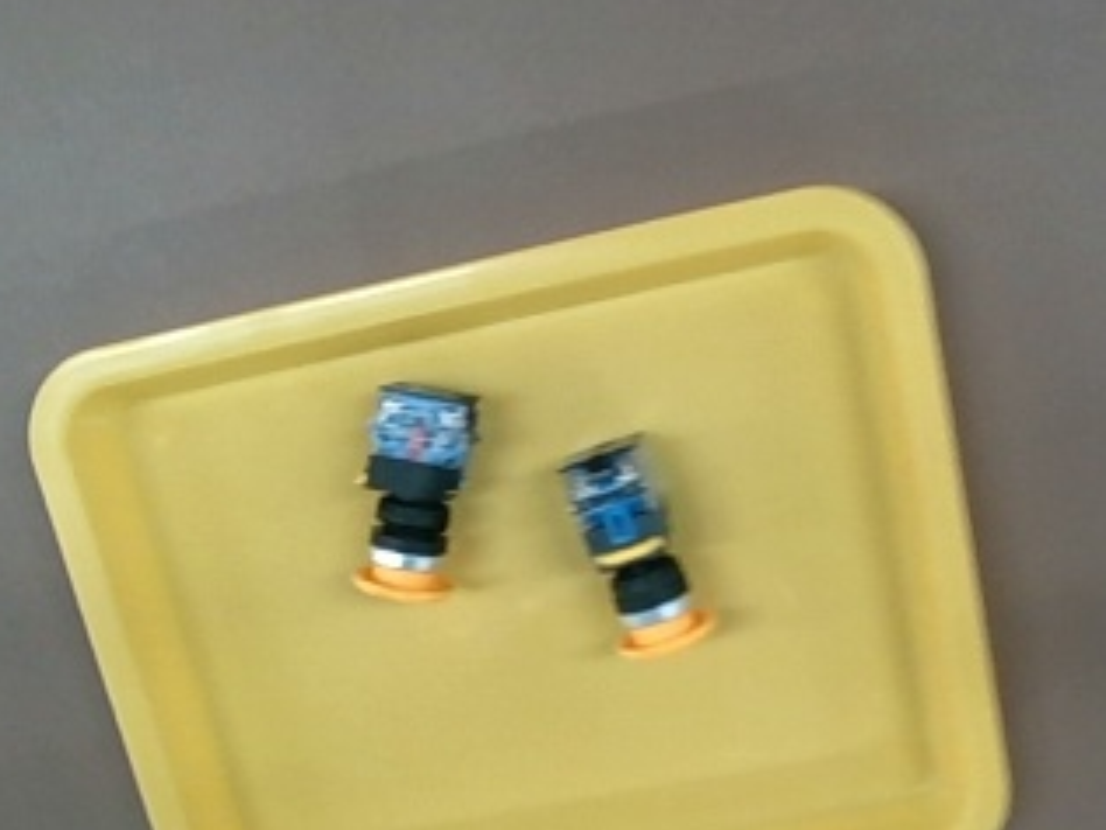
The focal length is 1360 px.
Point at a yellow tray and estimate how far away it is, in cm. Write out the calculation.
Location: (379, 782)
Endpoints: (111, 686), (965, 515)
Apparent span = √((965 - 111)² + (686 - 515)²) = 871 px
Actual span ≈ 33.3 cm
Depth = focal length · actual span / apparent span = 1360 · 33.3 / 871 = 52.0 cm
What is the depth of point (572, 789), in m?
0.555
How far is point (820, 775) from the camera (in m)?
0.545
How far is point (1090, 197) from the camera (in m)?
0.482
